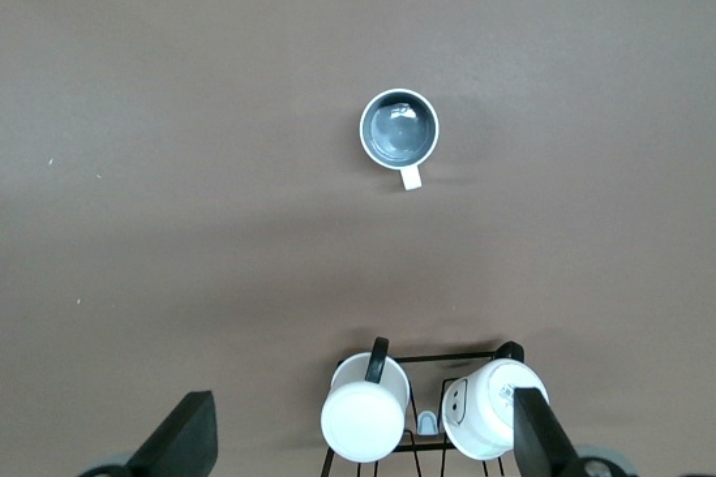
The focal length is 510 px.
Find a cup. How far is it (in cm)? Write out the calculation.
Pixel: (361, 420)
Opposite edges: (350, 460), (388, 340)
Size in the image = sqrt((388 - 350)^2 + (460 - 340)^2) = 126 px
True size ≈ 12.9 cm
Distance = focal length * true size / size in the image = 510 * 12.9 / 126 = 52.2 cm
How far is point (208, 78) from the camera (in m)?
0.61
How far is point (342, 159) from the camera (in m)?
0.63
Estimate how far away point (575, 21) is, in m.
0.59
